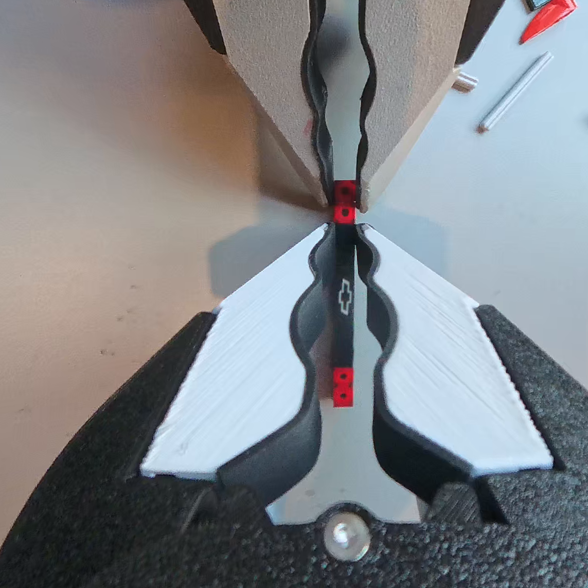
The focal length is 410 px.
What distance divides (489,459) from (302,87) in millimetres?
100

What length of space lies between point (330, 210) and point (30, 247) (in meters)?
0.110

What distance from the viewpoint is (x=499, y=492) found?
0.059 meters

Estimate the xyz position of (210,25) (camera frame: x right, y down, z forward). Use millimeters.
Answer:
(-20, -68, 104)

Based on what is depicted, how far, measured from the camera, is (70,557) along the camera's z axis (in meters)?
0.059

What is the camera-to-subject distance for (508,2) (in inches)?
5.73

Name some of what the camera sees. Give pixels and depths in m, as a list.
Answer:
- strip (343, 333): 0.160 m

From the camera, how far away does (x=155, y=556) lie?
0.178 ft

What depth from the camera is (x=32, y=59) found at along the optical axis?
15.3 centimetres

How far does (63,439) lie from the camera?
0.177 metres

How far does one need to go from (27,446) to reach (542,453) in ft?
0.600

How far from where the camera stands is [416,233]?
16.2 centimetres

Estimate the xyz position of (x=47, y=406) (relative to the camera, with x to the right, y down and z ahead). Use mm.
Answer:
(-90, 42, 175)

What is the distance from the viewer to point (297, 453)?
73 millimetres
